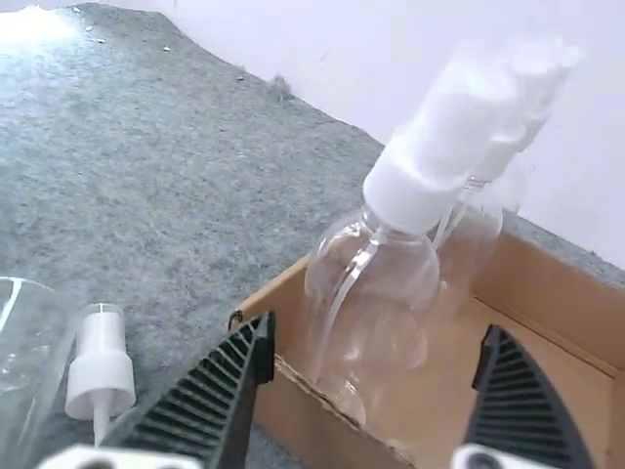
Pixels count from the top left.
Q1. For this image, determine the depth of the spot at pixel x=500, y=433.
A1. Approximately 8.2 cm.

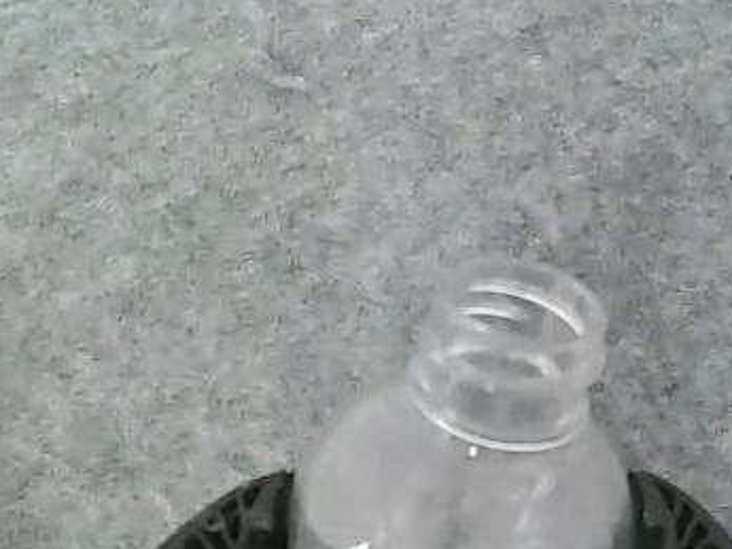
Q2. For this image, determine the depth of the spot at pixel x=520, y=64.
A2. Approximately 30.7 cm.

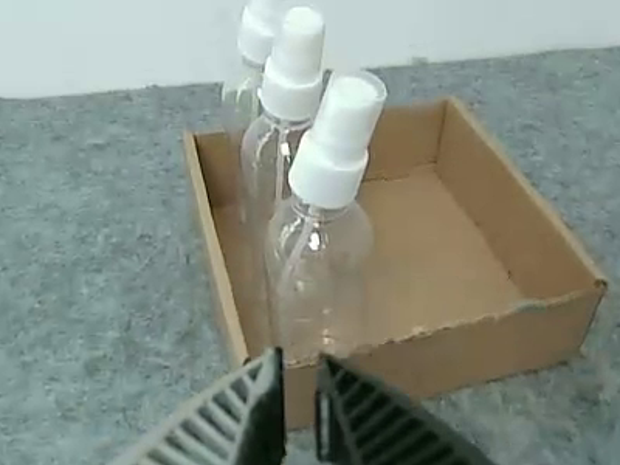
Q3. For this image, determine the depth of the spot at pixel x=42, y=368.
A3. Approximately 33.0 cm.

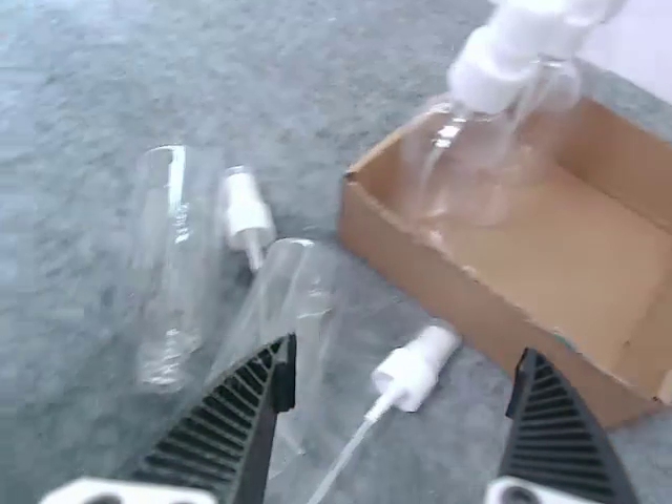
Q4. For this image, determine the depth of the spot at pixel x=284, y=382.
A4. Approximately 11.3 cm.

